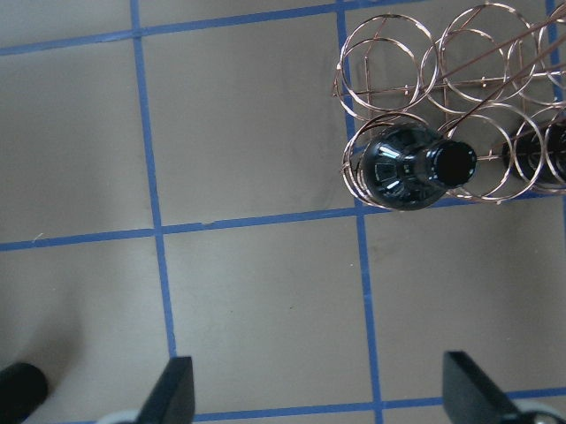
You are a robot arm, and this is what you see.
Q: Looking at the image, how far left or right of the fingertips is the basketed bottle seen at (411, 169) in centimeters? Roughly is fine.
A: 7 right
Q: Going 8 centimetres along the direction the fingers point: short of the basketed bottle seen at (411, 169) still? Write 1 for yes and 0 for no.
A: 1
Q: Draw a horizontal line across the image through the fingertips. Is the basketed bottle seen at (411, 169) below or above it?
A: above
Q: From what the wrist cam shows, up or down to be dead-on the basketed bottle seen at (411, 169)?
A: up
